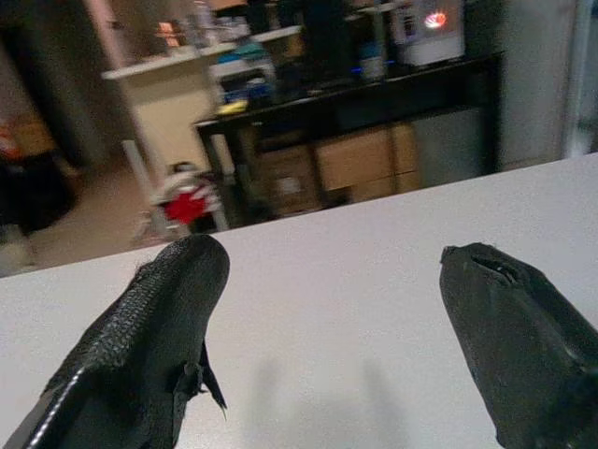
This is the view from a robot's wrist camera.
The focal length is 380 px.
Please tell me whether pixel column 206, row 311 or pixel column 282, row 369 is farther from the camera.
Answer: Pixel column 282, row 369.
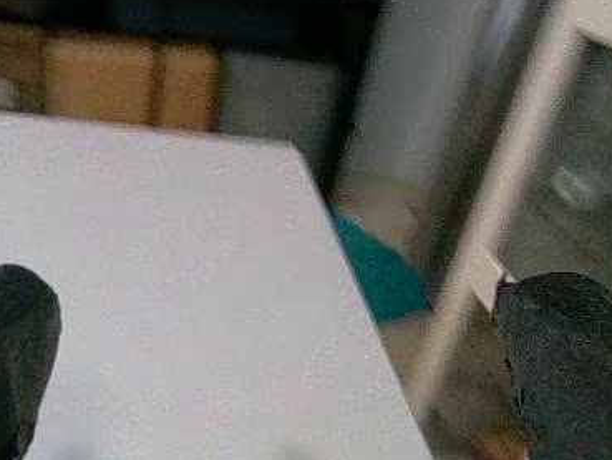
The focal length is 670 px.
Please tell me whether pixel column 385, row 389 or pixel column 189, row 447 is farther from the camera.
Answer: Pixel column 385, row 389.
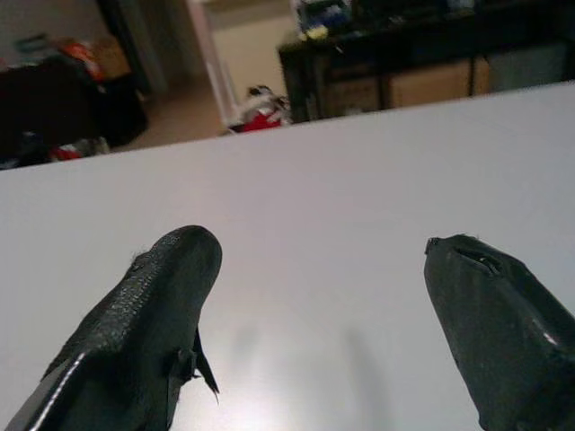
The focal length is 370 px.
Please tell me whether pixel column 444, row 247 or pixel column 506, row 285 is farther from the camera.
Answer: Pixel column 444, row 247.
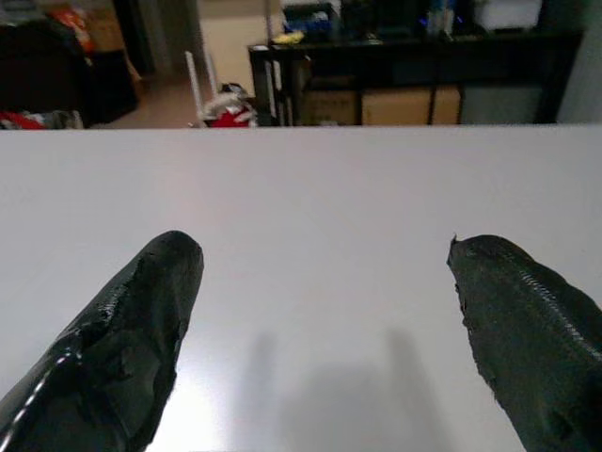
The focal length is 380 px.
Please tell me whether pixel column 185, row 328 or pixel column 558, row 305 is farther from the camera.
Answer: Pixel column 185, row 328.
